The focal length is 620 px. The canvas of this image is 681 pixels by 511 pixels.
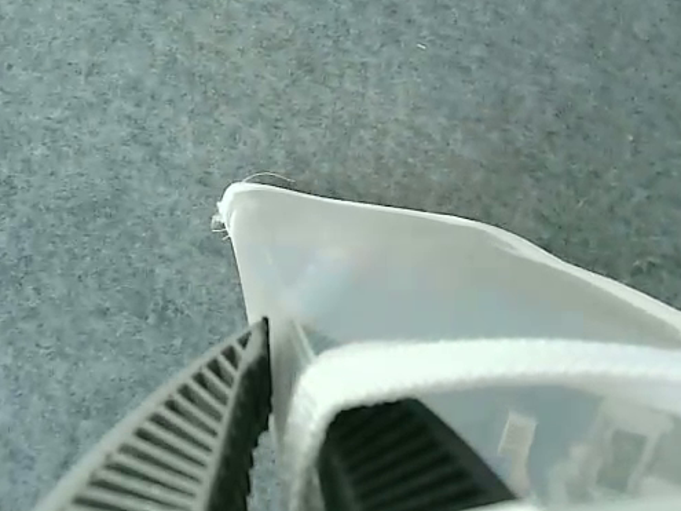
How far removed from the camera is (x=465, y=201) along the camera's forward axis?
0.306 meters

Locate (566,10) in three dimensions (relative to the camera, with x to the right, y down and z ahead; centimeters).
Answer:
(11.5, -12.5, 32.2)

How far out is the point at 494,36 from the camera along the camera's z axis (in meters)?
0.317

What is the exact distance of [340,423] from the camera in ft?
0.351

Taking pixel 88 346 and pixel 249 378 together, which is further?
pixel 88 346

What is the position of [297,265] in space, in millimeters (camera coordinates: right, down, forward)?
(-17, 4, 243)

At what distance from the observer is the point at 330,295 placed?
0.235 m

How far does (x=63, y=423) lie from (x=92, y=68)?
0.165 meters

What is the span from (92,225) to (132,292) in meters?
0.036

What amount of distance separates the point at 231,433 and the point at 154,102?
0.231m

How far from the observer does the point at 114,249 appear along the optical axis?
28.8 cm

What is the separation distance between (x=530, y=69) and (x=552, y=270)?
0.338 feet

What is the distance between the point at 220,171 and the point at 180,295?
0.062 metres

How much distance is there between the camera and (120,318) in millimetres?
285

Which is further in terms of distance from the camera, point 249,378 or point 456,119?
point 456,119

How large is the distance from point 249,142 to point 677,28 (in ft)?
0.750

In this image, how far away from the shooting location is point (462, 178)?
30.7cm

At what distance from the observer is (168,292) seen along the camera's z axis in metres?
0.289

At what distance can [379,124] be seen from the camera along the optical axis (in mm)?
307

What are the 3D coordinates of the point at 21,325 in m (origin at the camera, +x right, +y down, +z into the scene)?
(-0.144, 0.032, 0.280)

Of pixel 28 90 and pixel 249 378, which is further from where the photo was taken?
pixel 28 90
